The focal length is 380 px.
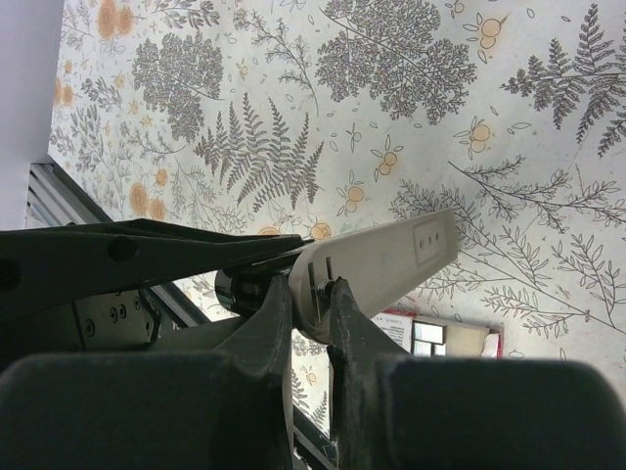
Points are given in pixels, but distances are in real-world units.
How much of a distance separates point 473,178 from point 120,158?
16.42 inches

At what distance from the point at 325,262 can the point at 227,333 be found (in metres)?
0.054

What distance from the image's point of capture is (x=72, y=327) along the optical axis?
4.96 inches

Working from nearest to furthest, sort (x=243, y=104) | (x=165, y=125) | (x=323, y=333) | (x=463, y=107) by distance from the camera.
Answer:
(x=323, y=333), (x=463, y=107), (x=243, y=104), (x=165, y=125)

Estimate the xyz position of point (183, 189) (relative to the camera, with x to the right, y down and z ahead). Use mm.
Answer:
(-141, -53, 404)

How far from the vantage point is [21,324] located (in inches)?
4.15

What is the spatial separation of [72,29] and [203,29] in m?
0.274

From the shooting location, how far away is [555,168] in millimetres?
211

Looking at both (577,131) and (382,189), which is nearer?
(577,131)

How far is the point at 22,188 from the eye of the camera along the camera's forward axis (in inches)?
25.51

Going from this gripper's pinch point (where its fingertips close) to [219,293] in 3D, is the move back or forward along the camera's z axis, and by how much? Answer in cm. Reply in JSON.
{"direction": "forward", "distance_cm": 2.3}

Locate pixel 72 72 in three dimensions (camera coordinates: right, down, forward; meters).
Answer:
(-0.335, -0.228, 0.520)

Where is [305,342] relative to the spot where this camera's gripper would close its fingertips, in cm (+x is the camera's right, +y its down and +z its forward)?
(-0.9, 7.0, 18.0)

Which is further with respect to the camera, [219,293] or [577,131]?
[577,131]

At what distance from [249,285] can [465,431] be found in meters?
0.139

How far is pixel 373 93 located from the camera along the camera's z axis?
26.9cm

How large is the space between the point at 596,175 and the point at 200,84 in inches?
13.15

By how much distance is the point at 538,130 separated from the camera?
21.4cm

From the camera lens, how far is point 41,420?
0.030 metres

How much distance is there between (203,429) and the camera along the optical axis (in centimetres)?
3.6

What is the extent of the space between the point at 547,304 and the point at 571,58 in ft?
0.444

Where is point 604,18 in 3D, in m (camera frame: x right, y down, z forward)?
(0.146, -0.112, 0.192)

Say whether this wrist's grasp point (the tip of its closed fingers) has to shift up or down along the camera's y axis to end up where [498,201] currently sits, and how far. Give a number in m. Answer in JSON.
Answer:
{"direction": "up", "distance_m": 0.042}

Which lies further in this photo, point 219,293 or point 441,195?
point 441,195

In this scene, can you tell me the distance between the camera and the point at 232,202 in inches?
14.29

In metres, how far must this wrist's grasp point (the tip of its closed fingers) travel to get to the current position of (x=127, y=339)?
0.082

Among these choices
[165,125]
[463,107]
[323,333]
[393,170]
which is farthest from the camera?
[165,125]
